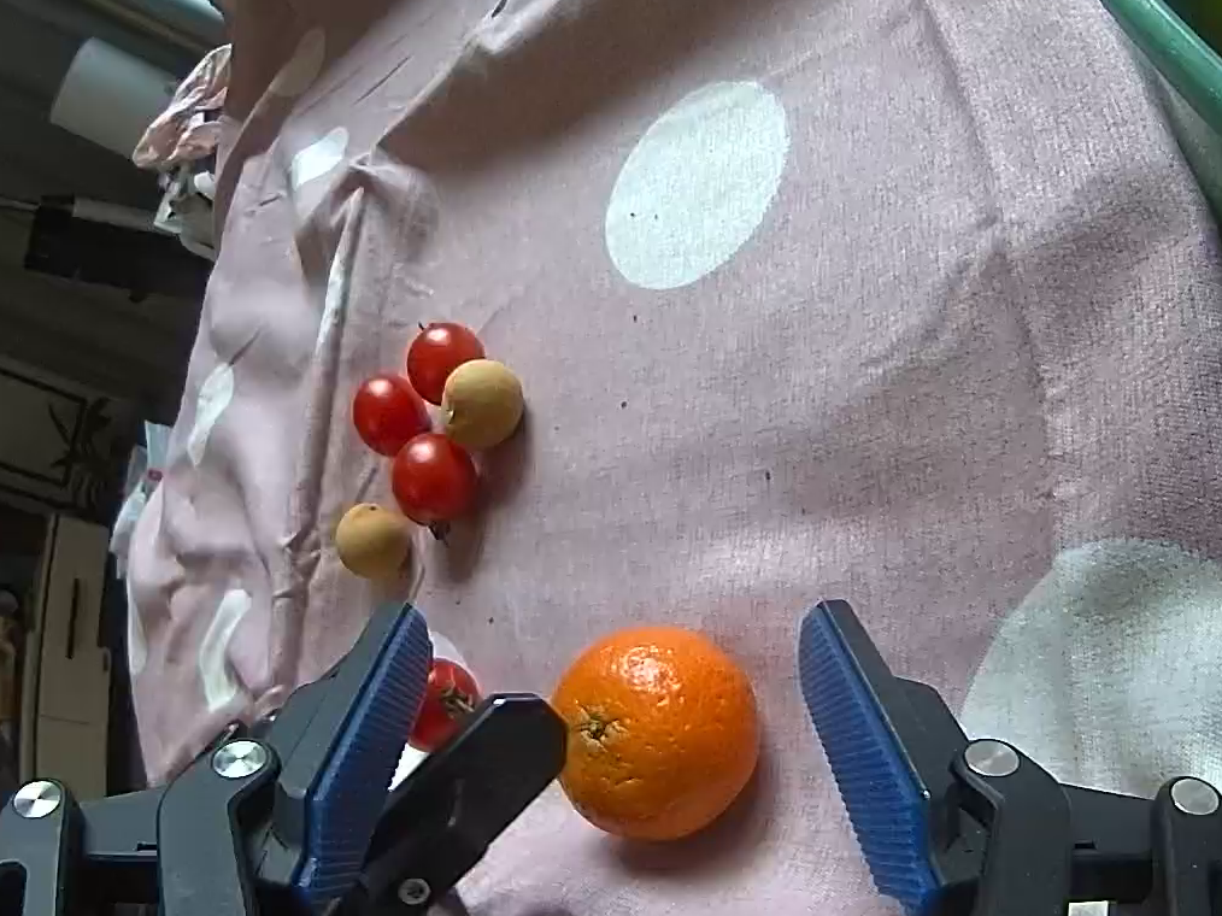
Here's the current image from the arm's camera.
Input: A robot reported the yellow-green fruit at pixel <482, 407> as the more distant object compared with the orange at pixel <656, 708>. Was that report accurate?
[A] yes [B] no
Output: [A]
Input: Is `depth(the orange at pixel <656, 708>) - depth(the yellow-green fruit at pixel <482, 407>)` positive or negative?
[A] positive [B] negative
Output: [B]
